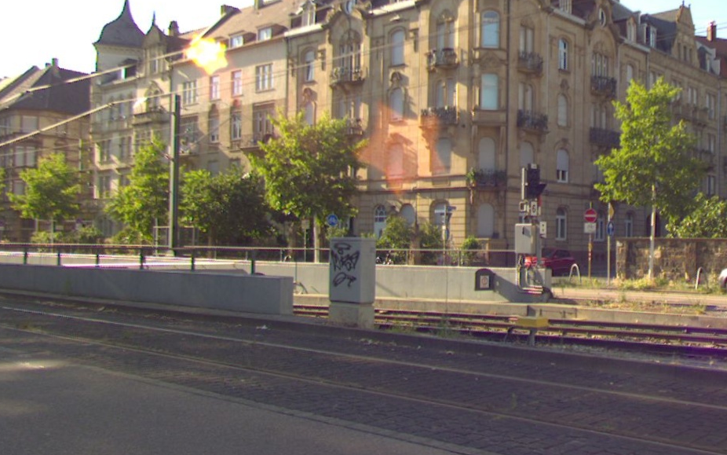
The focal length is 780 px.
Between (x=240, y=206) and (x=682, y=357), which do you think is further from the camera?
(x=240, y=206)

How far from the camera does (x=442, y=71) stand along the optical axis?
47236 mm

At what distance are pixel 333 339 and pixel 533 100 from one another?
38.9 m

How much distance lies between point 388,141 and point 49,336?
39.6 meters

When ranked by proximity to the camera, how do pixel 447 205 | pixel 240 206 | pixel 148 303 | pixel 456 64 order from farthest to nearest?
pixel 240 206 > pixel 456 64 > pixel 447 205 > pixel 148 303

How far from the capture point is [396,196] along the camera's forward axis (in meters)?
50.1

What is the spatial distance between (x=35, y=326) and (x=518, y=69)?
1450 inches

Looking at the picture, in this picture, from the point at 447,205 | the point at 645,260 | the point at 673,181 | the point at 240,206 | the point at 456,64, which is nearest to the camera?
the point at 673,181

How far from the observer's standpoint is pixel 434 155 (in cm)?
4783

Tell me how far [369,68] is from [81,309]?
3722 centimetres

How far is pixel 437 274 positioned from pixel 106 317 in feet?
30.3

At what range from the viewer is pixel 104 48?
265 feet

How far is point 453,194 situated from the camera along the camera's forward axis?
4641 cm

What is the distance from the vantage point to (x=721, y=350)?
11096 millimetres

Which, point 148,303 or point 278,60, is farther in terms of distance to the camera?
point 278,60

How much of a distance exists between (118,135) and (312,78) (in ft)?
91.4

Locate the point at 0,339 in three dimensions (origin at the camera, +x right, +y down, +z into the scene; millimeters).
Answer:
(-5053, 1532, 12136)

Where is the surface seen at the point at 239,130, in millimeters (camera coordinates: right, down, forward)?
(-9765, -7599, 65870)

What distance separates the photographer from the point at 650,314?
52.7 feet

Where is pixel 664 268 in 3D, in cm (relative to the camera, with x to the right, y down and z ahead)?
(1208, 161, 3008)

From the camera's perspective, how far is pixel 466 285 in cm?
2089

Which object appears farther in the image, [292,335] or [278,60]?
[278,60]

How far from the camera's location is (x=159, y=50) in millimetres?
72228
